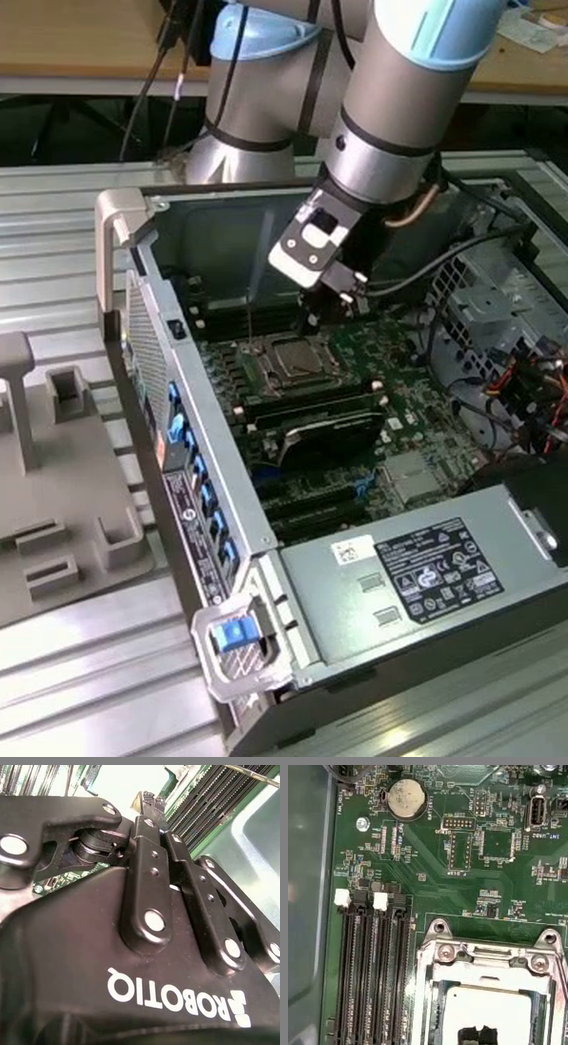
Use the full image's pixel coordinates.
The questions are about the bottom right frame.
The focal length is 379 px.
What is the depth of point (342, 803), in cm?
20.9
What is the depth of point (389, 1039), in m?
0.205
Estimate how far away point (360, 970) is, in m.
0.206
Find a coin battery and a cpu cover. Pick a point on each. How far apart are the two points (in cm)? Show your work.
Coin battery: pixel (404, 799), depth ≈ 19.6 cm
Cpu cover: pixel (490, 1011), depth ≈ 18.7 cm
Gap in the image plane ≈ 11.5 cm
Depth gap = 19.6 - 18.7 = 0.9 cm
Distance = √(gap in the image plane² + depth gap²) = √(11.5² + 0.9²) = 11.5 cm
